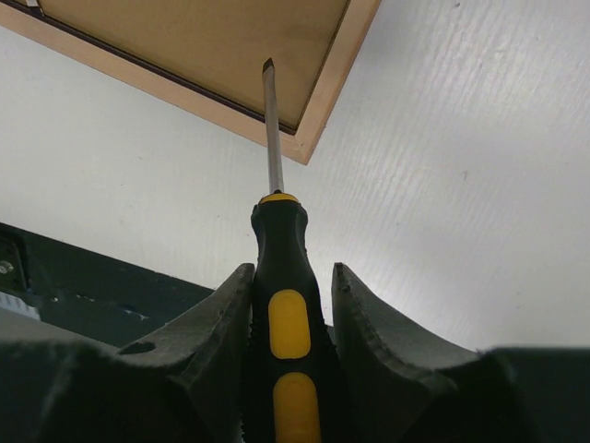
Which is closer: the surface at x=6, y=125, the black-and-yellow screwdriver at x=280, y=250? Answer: black-and-yellow screwdriver at x=280, y=250
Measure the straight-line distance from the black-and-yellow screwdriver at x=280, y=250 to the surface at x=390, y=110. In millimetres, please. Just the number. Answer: 164
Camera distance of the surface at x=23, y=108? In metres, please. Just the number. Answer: 0.310
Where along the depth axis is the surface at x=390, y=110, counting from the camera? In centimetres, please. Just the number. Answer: 25.2
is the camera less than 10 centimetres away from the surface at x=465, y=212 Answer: No
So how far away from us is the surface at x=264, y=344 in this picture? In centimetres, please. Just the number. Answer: 10.7
